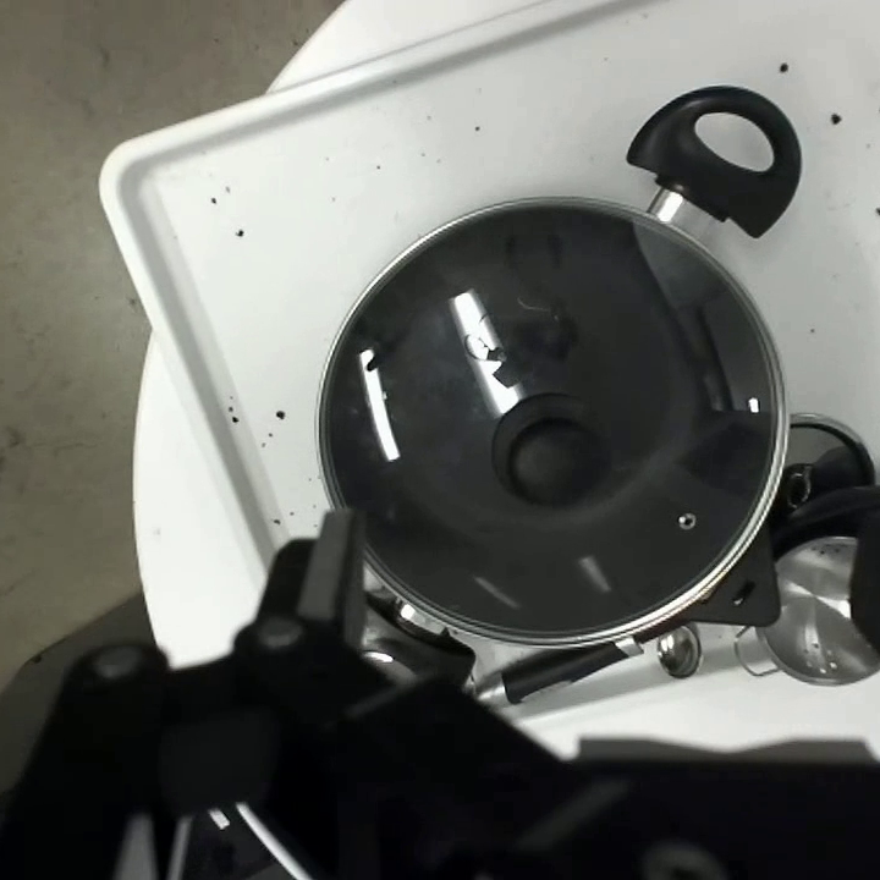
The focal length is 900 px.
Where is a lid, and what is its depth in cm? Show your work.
Location: (551, 419)
Edge pixels: (323, 453), (778, 392)
Apparent span = sqrt((778 - 323)**2 + (453 - 392)**2) = 459 px
True span ~ 24.8 cm
Depth = focal length * true span / apparent span = 900 * 24.8 / 459 = 48.6 cm
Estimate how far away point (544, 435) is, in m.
0.480
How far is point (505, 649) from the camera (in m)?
0.620
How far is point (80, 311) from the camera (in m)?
1.339
